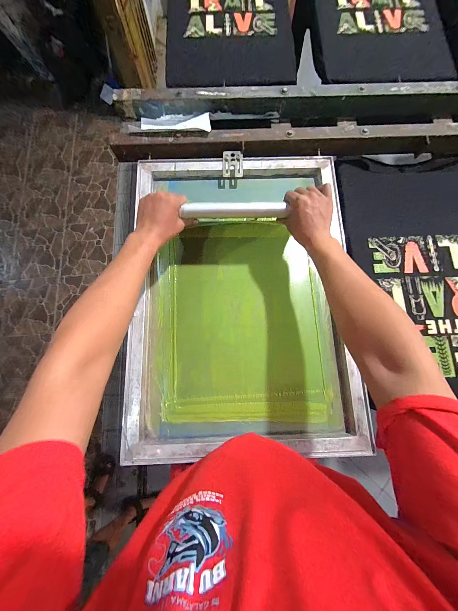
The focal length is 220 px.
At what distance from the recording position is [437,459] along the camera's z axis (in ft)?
0.627

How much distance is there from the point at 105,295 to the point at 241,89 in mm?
677

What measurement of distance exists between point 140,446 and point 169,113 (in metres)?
0.854

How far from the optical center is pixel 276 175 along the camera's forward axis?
1.985 feet

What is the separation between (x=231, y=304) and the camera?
527mm

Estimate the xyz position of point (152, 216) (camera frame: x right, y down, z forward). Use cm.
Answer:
(-13.8, -16.1, 39.8)

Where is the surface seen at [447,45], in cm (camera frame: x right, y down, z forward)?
(68.4, -81.1, 68.9)

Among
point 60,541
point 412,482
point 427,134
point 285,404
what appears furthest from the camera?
point 427,134

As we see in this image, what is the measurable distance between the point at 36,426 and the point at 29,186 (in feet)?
7.756

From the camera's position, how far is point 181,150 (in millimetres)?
588

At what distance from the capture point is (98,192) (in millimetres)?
1684

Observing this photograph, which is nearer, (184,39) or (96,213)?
(184,39)

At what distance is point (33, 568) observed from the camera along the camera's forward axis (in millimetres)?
150

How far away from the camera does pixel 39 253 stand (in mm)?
1652

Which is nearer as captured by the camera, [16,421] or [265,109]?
[16,421]

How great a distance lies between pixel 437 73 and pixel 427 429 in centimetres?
106.1

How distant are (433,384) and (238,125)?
786 mm

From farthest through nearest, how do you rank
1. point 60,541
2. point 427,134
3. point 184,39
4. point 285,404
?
point 184,39
point 427,134
point 285,404
point 60,541

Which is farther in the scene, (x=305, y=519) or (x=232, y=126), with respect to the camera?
(x=232, y=126)

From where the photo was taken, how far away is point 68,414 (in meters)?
0.237

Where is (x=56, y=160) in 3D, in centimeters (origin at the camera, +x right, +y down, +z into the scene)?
(-140.3, -117.8, 178.6)

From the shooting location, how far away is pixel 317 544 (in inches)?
7.62

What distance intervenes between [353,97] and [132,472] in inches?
74.89
